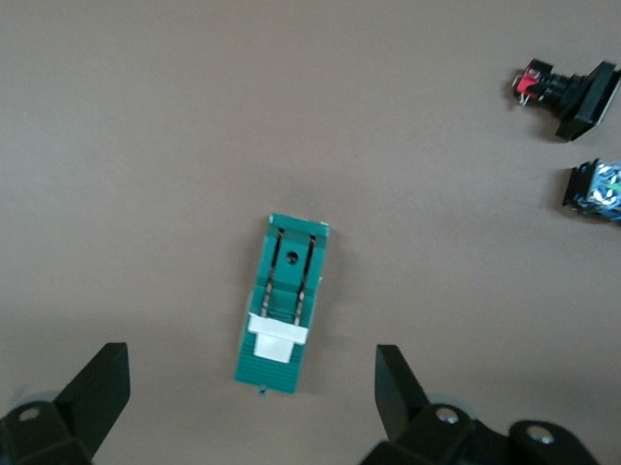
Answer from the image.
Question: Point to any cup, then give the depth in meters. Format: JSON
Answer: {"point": null, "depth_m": null}

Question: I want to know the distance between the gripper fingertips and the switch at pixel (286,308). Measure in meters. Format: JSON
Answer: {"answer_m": 0.113}

